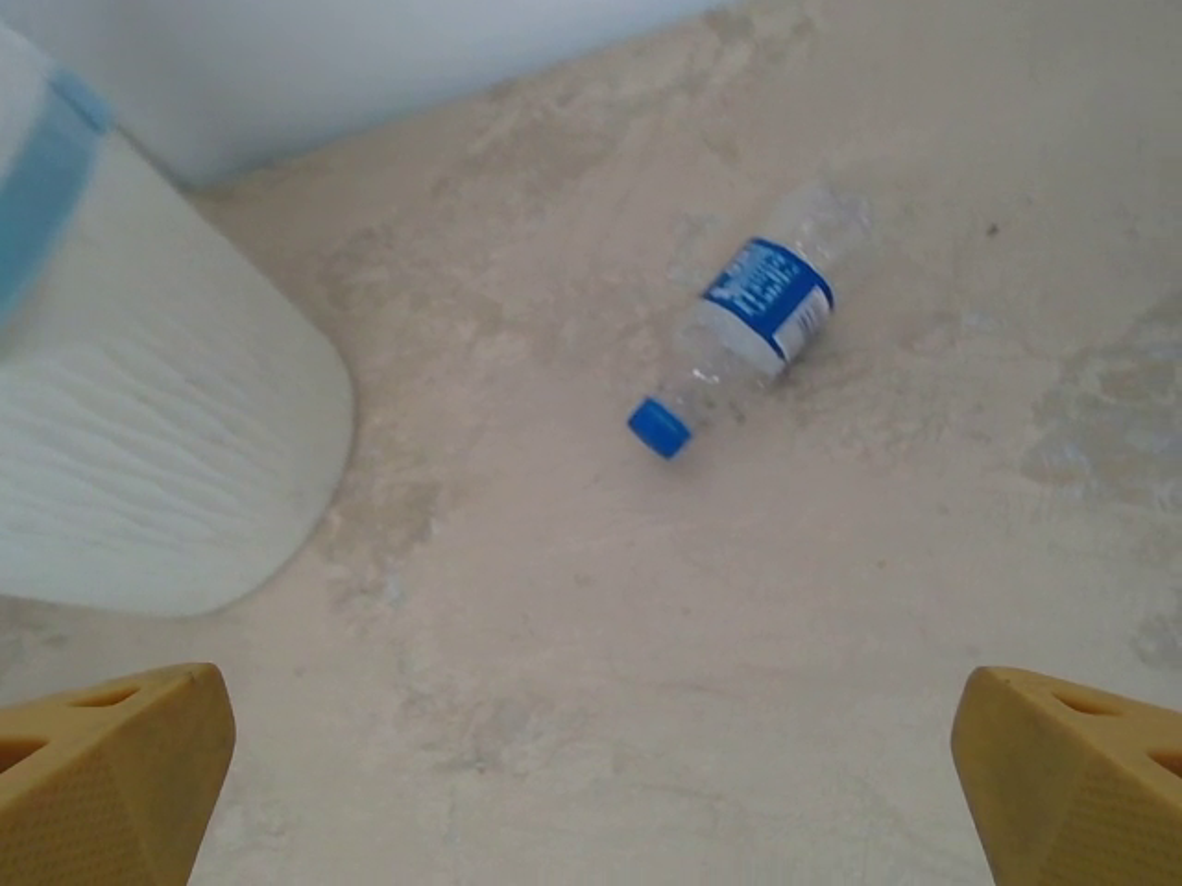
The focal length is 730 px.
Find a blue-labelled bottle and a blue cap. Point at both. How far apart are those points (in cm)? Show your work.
Blue-labelled bottle: pixel (772, 296), depth: about 34.3 cm
Blue cap: pixel (662, 432), depth: about 35.8 cm
Difference in the image plane: about 8.2 cm
Depth difference = 35.8 - 34.3 = 1.5 cm
Distance = sqrt(difference in the image plane^2 + depth difference^2) = sqrt(8.2^2 + 1.5^2) = 8.3 cm
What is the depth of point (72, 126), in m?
0.30
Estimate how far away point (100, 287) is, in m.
0.30
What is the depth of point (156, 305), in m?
0.33
